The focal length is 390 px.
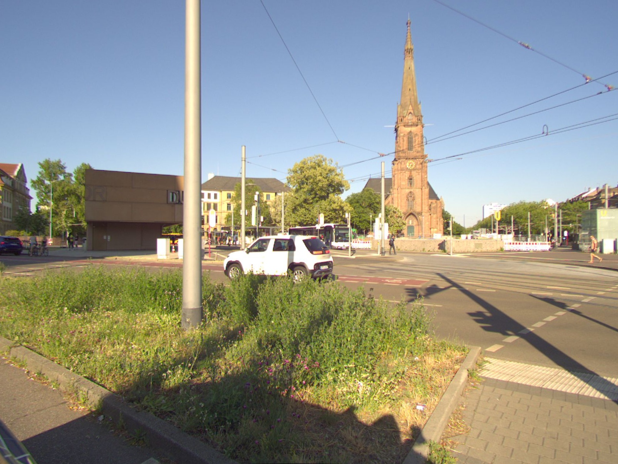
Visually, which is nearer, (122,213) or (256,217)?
(256,217)

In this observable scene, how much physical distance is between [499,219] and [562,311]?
3893 centimetres

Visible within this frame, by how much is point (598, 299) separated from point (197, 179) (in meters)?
9.68

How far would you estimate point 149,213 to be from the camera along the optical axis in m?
37.7

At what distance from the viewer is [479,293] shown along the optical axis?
10.6 metres

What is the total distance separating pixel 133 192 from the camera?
37044 mm

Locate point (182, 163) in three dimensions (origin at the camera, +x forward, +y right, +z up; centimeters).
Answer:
(573, -191, 100)

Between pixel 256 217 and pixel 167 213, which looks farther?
pixel 167 213

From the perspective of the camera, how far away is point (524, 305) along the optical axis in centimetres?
880

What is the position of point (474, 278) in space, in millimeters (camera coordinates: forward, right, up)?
(14717, 6195, -1709)

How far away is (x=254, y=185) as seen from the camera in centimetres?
2472

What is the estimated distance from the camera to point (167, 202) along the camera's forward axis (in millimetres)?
38477

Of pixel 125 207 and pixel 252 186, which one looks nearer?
pixel 252 186

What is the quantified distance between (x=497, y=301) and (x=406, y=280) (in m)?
4.61

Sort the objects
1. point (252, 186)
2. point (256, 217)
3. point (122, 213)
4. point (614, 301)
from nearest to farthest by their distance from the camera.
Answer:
point (614, 301)
point (252, 186)
point (256, 217)
point (122, 213)

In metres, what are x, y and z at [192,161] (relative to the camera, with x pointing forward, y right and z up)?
(5.69, -1.74, 1.02)

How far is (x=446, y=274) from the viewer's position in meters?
16.6

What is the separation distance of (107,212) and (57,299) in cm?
3323

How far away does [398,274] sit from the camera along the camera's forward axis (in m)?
16.5

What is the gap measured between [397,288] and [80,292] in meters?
8.34

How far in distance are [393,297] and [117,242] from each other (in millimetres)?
36849

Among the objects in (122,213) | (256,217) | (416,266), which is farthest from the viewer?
(122,213)

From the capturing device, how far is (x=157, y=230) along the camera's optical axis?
41723 mm
